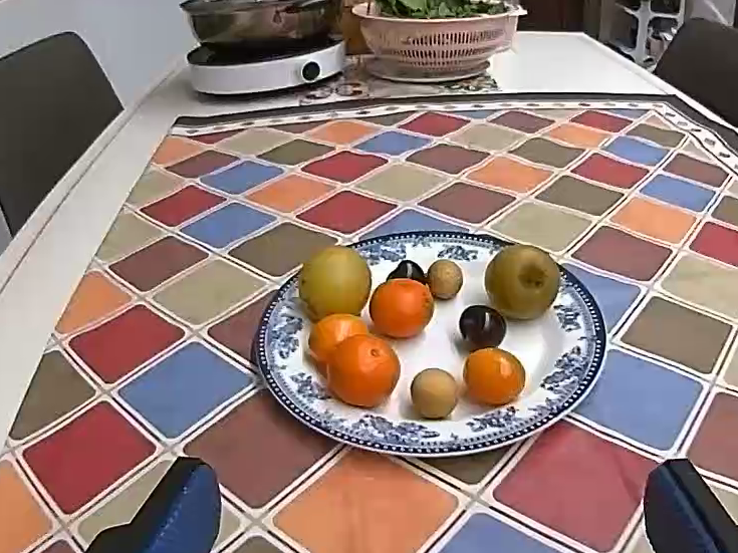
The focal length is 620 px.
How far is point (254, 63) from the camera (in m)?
0.783
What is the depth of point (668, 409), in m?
0.337
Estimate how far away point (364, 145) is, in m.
0.669
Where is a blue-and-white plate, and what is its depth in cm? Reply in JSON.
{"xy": [558, 349], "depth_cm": 37.0}
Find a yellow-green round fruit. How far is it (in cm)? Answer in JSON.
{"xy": [335, 282], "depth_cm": 37.8}
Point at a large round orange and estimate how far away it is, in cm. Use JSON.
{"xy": [363, 368], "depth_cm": 32.6}
